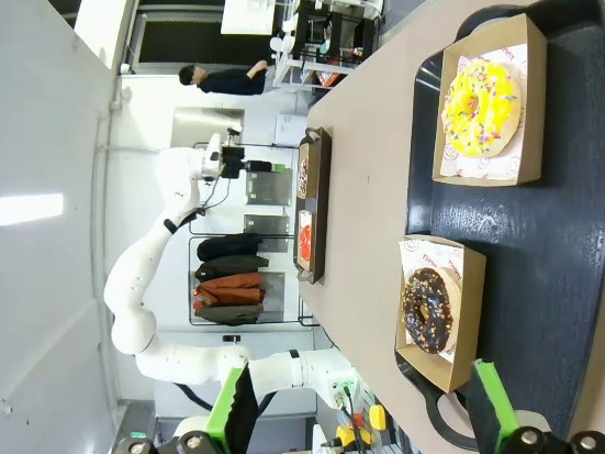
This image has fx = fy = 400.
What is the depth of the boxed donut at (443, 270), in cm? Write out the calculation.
Physical span ≈ 15.1 cm
Edge pixels: (436, 384), (443, 238)
Span in the image = √((443 - 436)² + (384 - 238)²) = 146 px
Depth = focal length · physical span / span in the image = 400 · 15.1 / 146 = 41.4 cm
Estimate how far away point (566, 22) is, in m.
0.245
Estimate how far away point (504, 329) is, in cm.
34.0
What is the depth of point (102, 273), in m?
3.620
